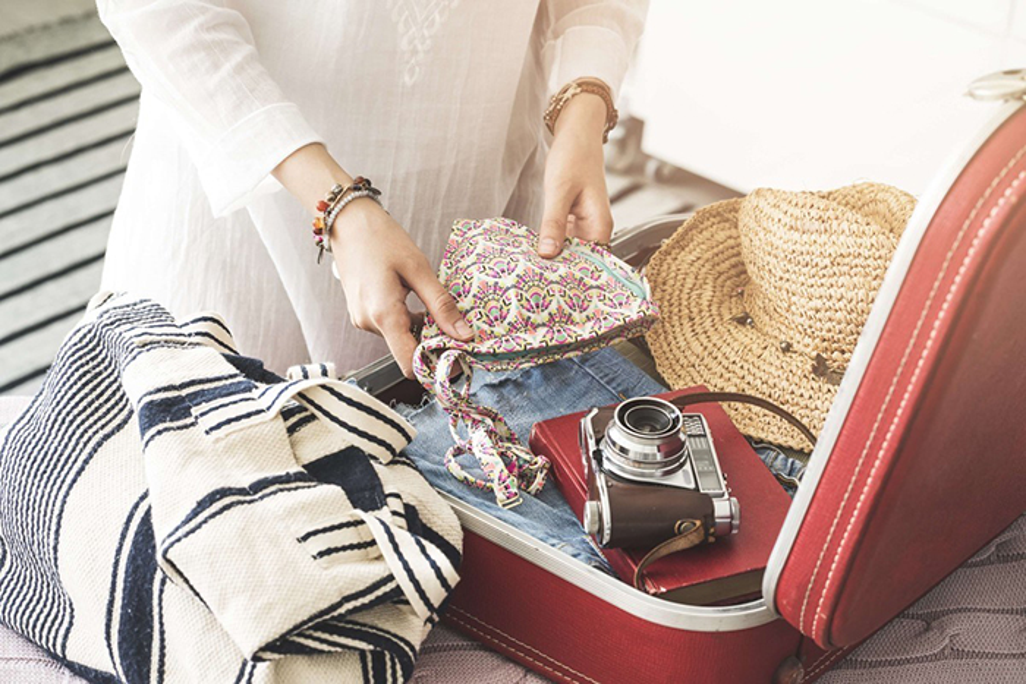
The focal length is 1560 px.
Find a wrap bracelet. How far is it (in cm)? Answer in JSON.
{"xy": [336, 207], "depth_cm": 126.3}
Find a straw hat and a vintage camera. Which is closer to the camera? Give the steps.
Straw hat: pixel (773, 298), depth ~ 140.1 cm
Vintage camera: pixel (651, 475), depth ~ 112.8 cm
Comparison: 112.8 < 140.1
Answer: vintage camera
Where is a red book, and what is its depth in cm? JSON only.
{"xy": [698, 563], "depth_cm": 110.8}
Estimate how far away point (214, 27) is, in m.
1.264
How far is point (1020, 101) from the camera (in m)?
0.929
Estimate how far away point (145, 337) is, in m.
1.131
